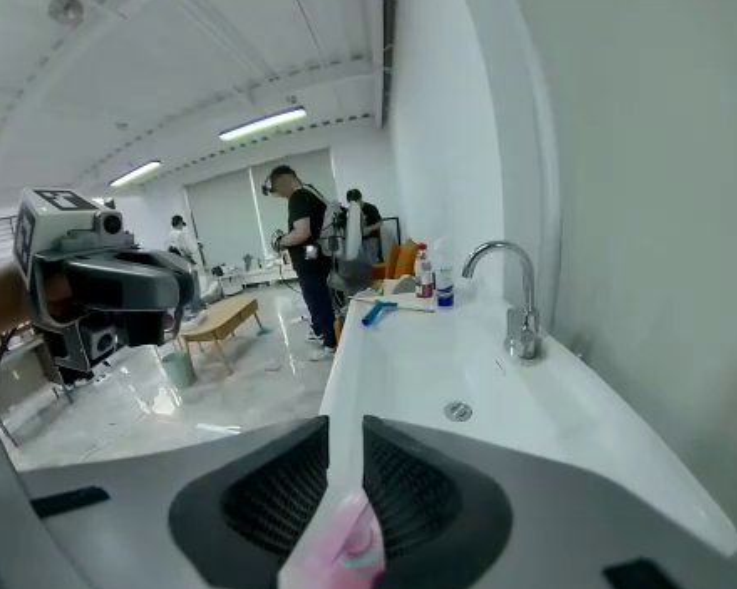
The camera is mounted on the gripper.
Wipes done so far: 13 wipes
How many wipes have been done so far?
13 wipes have been done so far.
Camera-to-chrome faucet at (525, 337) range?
Approx. 0.47 m.
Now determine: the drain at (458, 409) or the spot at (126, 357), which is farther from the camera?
The spot at (126, 357).
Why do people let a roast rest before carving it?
Resting lets the juices settle back into the meat so fewer run out when it's cut.
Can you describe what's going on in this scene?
The view is over a white sink in a bright, white-walled room with a shiny floor. A few people in dark or light clothes are standing further back, near a wooden table and other furniture. A gripper with dark textured fingers is in the foreground, with something pink between or just beyond them.
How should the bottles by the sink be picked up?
Upright, with a gentle grip around the body
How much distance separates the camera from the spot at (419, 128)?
Approx. 1.54 m.
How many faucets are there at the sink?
Just one
